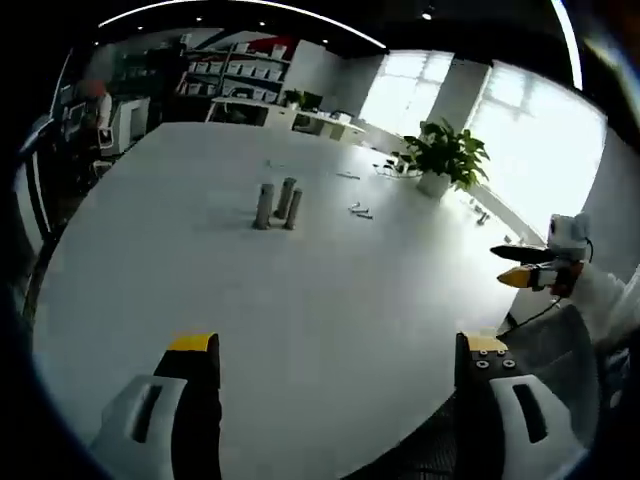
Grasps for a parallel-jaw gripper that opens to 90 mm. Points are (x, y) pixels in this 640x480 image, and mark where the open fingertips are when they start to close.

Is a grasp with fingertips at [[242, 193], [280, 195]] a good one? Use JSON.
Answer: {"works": false, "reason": "misses"}

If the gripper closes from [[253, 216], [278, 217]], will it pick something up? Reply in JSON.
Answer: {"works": false, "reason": "misses"}

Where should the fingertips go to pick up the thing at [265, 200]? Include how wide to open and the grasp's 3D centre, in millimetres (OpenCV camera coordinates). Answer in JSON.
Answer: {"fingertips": [[249, 206], [278, 210]], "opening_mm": 40, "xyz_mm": [-92, -47, 272]}

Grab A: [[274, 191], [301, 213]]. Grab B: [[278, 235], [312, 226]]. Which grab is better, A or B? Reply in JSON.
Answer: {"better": "A", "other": "misses"}

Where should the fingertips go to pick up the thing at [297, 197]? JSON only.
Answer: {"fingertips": [[269, 192], [307, 213]]}

